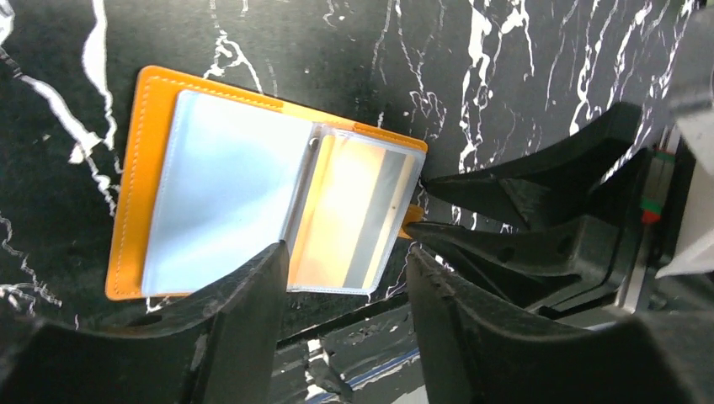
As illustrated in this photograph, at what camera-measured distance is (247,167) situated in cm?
17.1

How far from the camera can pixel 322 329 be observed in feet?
0.842

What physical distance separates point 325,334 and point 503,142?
19.2cm

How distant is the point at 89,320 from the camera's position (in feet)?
0.540

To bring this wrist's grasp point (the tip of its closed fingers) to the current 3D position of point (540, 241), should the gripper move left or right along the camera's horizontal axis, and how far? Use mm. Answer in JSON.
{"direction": "right", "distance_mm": 80}

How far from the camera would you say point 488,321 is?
6.9 cm

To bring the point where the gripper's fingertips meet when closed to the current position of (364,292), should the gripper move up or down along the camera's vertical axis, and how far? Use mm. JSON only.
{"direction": "down", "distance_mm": 36}

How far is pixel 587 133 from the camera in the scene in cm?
15.9

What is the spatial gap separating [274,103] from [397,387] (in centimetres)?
28.5

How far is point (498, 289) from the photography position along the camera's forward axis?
7.47 inches

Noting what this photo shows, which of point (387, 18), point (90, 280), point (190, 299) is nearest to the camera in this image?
point (190, 299)

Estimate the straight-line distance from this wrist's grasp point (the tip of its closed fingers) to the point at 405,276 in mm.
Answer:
138

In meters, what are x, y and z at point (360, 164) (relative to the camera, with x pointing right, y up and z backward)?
(0.005, 0.021, -0.189)

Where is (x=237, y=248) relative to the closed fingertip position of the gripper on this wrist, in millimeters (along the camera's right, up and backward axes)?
(-55, -4, -33)

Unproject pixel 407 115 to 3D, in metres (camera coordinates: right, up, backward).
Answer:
(0.033, 0.053, -0.213)

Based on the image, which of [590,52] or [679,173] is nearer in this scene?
[679,173]

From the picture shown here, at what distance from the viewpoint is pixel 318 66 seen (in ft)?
0.567

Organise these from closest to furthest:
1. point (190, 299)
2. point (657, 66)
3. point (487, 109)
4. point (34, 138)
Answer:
point (190, 299) < point (34, 138) < point (487, 109) < point (657, 66)

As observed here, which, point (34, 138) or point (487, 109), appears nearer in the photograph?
point (34, 138)

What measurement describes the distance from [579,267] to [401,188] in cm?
10.1

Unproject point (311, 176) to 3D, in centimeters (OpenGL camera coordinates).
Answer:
(-2.0, 1.5, -18.3)

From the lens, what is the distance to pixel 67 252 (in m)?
0.148

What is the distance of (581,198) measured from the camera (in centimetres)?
18.1

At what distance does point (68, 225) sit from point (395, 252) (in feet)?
0.609

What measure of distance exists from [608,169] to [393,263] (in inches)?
5.62

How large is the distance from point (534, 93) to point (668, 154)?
15.0 cm

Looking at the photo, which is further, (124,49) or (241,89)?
(241,89)
